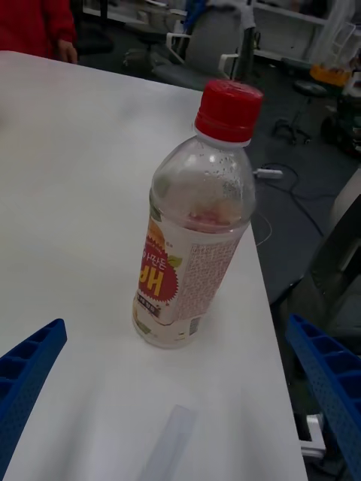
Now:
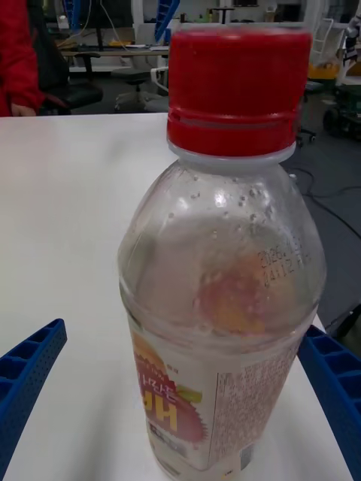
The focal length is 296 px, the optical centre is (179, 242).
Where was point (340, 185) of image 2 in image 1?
[320, 190]
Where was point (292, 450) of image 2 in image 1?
[222, 339]
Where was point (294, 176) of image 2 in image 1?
[280, 172]
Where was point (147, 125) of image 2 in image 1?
[158, 94]
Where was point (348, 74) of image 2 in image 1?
[355, 86]
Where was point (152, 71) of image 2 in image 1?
[168, 35]
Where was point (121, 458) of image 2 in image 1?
[111, 324]
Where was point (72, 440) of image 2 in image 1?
[79, 309]
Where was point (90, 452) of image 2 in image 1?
[91, 317]
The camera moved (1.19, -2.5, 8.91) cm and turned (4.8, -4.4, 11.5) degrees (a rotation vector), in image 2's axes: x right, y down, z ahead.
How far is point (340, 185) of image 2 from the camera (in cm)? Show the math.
In image 1: (320, 190)
Lens distortion: small
With the camera's turn undone = (320, 190) rotated by (-4.8, 4.4, -11.5) degrees = (335, 184)
Parallax in x = 335 - 340 = -5 px, too small to triangulate
Depth ≈ 218.9 cm
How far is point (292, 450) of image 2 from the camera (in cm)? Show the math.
In image 1: (222, 339)
Lens distortion: small
With the camera's turn undone = (222, 339) rotated by (-4.8, 4.4, -11.5) degrees = (269, 356)
Parallax in y = 356 - 450 = -94 px
Pixels from centre = 356 - 242 = 114 px
Depth = (focal length · move down - pixels from centre · move ahead) / parallax = (296 · (-2.5) - 114 · 8.91) / (-94) = (-740 - 1015.74) / (-94) = -1755.74 / (-94) = 18.7 cm
